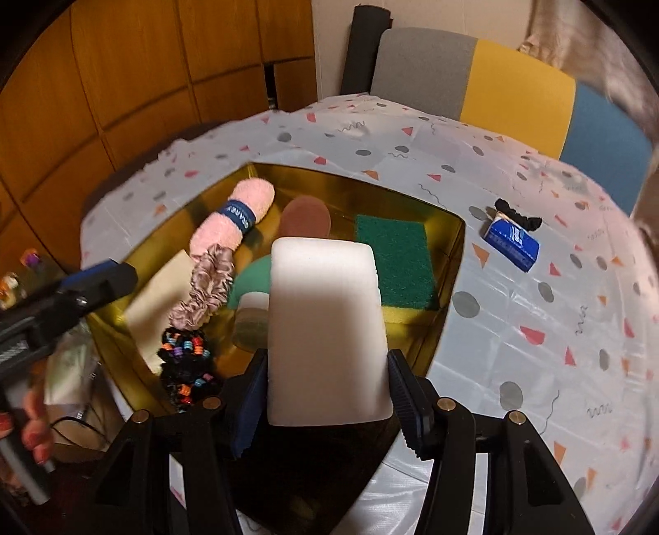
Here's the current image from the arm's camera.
Query: Work out how far the brown makeup sponge seen at (x=304, y=218) is from the camera's viewpoint. Measure in centimetres. Write numbers in words.
Result: twenty-two centimetres
Query: Work out how far the pink satin scrunchie seen at (x=203, y=288) is from the camera's viewpoint. Measure in centimetres. Write numbers in words.
Result: nineteen centimetres
Query: Work out how far the green-and-yellow scouring sponge seen at (x=395, y=263) is from the camera's viewpoint. Measure in centimetres. Write numbers in words.
Result: twenty centimetres
Query: Work out how far the blue box seen at (x=513, y=243) is from the camera's viewpoint. Measure in centimetres. Write numbers in words.
Result: twenty-four centimetres
Query: Work out how far the white foam block seen at (x=325, y=329) is from the camera's viewpoint. Measure in centimetres. Write numbers in words.
Result: eleven centimetres
